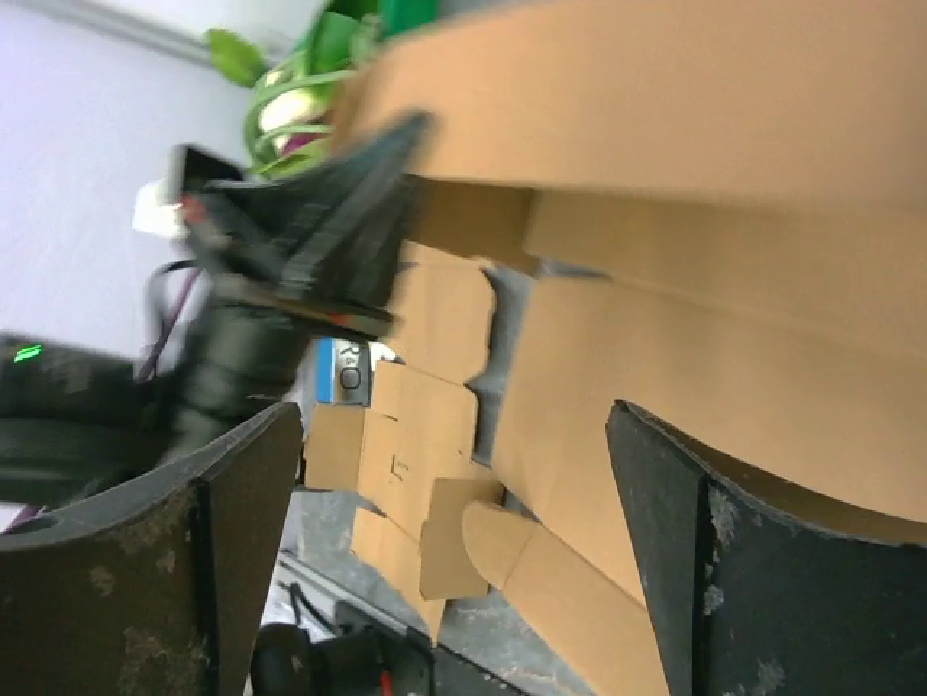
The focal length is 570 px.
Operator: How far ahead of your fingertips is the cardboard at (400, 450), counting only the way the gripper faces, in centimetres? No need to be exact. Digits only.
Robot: 20
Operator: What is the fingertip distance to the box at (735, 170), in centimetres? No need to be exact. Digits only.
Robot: 9
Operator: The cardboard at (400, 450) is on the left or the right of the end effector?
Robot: left
